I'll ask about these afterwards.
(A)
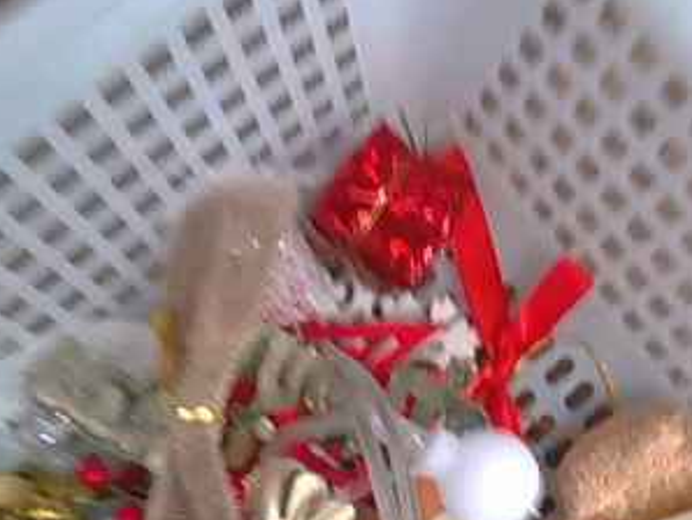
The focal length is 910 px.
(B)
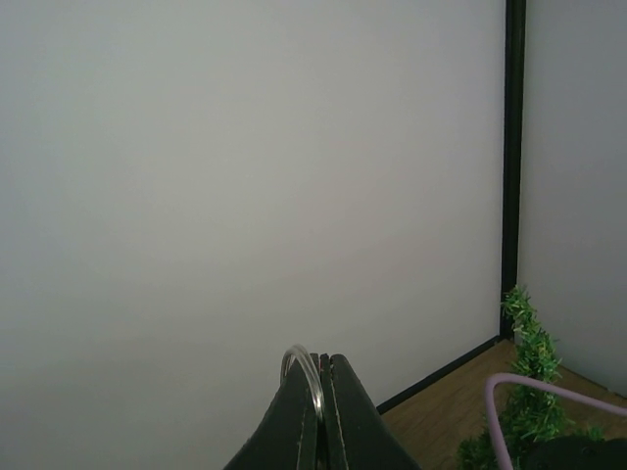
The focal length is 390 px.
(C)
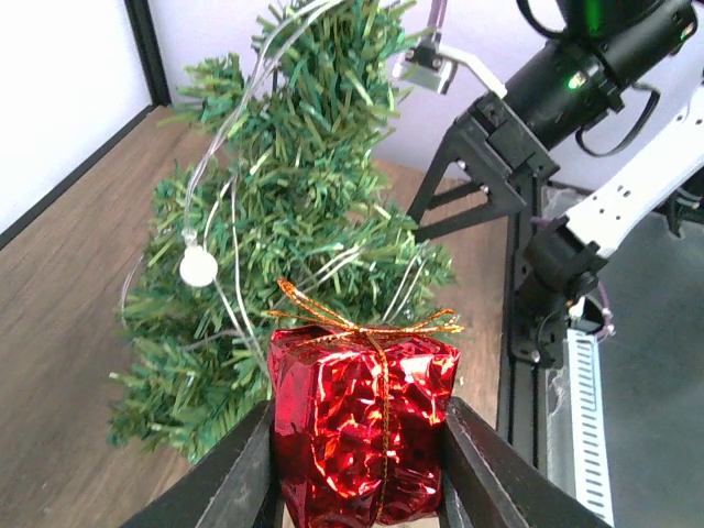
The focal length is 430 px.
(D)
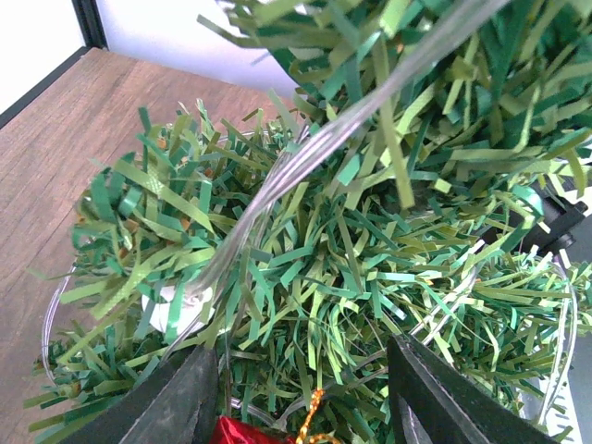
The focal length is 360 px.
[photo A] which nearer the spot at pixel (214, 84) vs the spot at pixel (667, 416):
The spot at pixel (214, 84)
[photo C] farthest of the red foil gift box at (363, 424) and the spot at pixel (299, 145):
The spot at pixel (299, 145)
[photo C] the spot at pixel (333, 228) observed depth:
220 millimetres
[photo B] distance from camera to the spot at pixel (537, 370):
370 millimetres
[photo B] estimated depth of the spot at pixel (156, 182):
575 millimetres
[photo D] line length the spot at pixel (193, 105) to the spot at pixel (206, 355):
616 millimetres
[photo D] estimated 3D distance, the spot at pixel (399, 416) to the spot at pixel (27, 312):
446 millimetres
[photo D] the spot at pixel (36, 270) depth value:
418 millimetres
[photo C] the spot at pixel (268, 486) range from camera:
79 millimetres
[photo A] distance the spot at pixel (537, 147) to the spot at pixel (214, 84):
87 millimetres
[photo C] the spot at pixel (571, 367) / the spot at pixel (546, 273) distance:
141 millimetres
